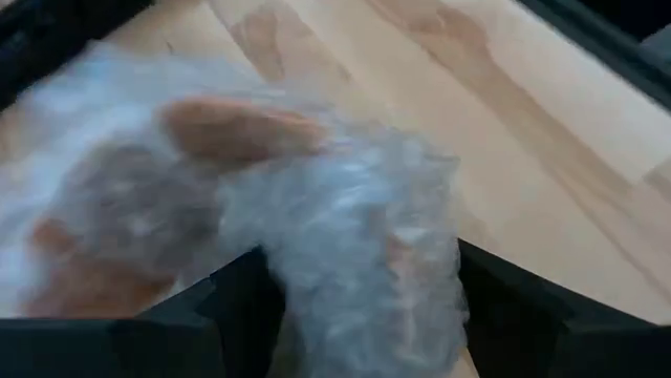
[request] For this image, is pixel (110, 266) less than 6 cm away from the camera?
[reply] no
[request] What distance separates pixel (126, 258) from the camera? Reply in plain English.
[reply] 13.4 cm from the camera.
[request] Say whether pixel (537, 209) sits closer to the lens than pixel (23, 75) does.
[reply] yes
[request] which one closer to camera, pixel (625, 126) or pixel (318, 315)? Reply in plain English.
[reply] Pixel (318, 315).
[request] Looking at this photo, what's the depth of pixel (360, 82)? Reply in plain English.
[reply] It's roughly 17.5 cm from the lens.
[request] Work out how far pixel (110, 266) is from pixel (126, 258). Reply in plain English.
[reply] Looks like 0.7 cm.
